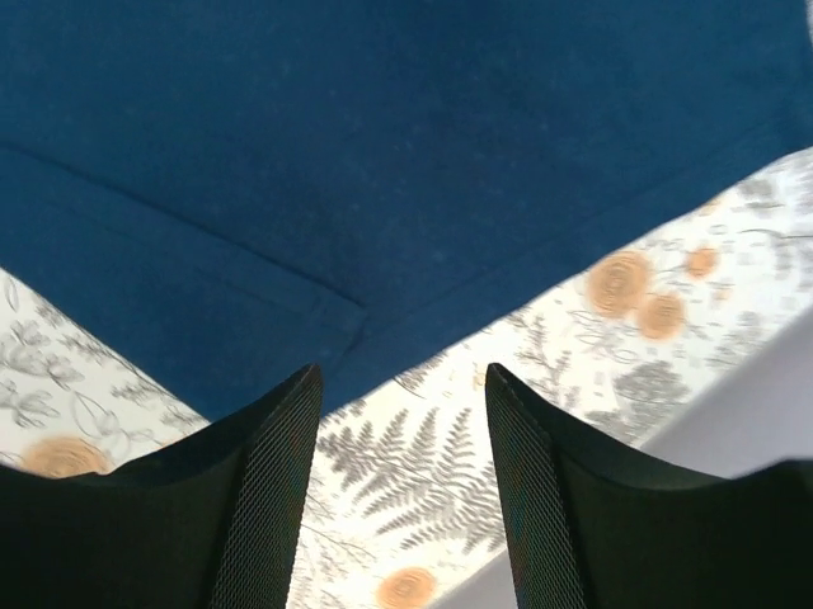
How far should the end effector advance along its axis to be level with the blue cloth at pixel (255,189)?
0.097 metres.
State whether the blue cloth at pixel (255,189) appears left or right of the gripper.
Left.
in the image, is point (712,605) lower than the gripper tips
Yes.
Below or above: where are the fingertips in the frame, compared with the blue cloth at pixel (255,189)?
Below.
